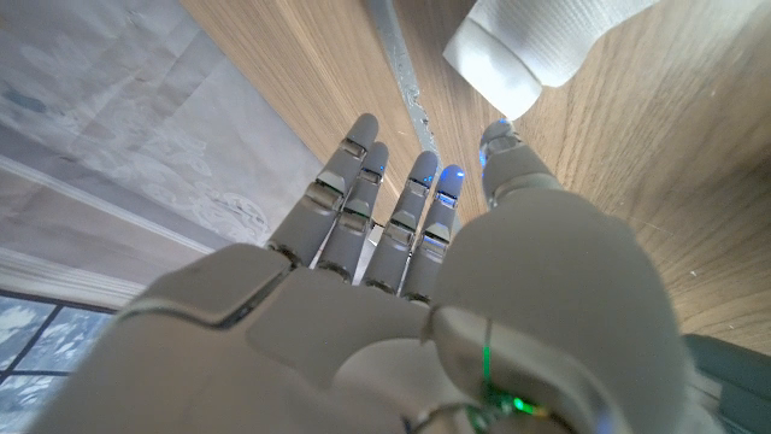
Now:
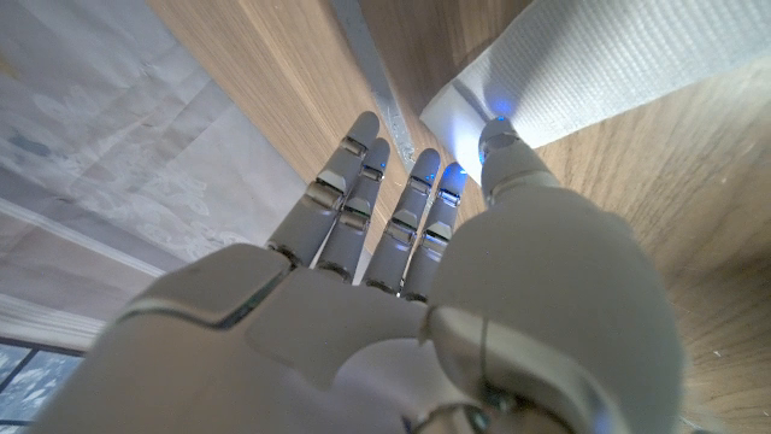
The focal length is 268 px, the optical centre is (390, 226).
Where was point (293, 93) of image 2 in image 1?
[292, 38]
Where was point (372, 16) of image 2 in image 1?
out of view
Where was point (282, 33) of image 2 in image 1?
out of view
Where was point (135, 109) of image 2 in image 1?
[126, 62]
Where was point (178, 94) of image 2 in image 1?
[169, 46]
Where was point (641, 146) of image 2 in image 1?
[641, 65]
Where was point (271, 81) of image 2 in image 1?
[268, 26]
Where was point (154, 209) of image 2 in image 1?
[157, 168]
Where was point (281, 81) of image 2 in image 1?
[279, 25]
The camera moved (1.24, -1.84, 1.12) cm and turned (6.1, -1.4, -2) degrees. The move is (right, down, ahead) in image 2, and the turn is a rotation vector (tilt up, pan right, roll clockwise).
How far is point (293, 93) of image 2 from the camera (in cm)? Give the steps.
Match in image 1: (292, 38)
Lens distortion: small, but non-square pixels can throw off triangulation
Depth ≈ 23.7 cm
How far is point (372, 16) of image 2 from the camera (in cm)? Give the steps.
Match in image 1: out of view, so can't triangulate
Depth ≈ 13.1 cm
